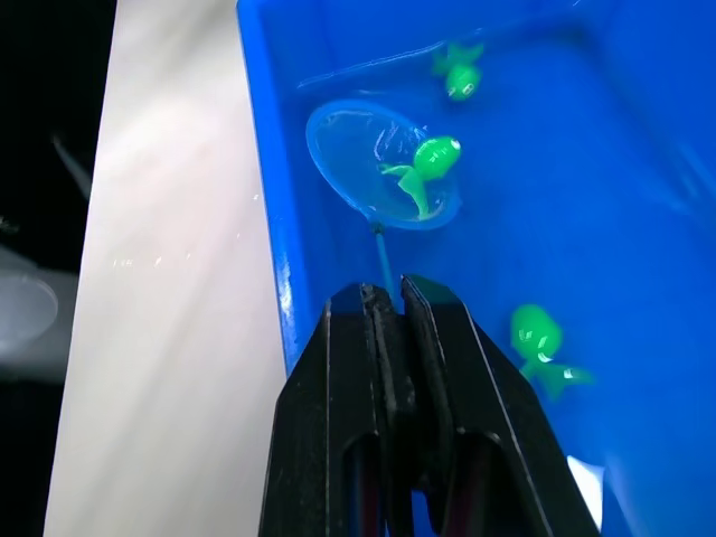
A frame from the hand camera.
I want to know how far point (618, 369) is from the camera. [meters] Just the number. 0.168
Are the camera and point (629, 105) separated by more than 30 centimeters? no
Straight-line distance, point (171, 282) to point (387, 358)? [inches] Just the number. 8.1
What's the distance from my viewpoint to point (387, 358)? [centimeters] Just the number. 6.7
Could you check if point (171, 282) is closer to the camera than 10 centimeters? no
